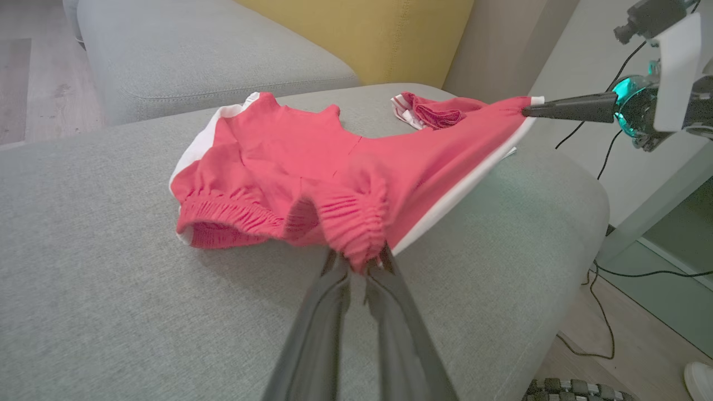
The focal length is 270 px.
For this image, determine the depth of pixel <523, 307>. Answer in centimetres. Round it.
25
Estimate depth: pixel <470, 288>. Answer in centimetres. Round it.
25
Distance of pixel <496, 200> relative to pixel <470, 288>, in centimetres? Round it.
15
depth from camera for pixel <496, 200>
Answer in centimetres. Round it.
34
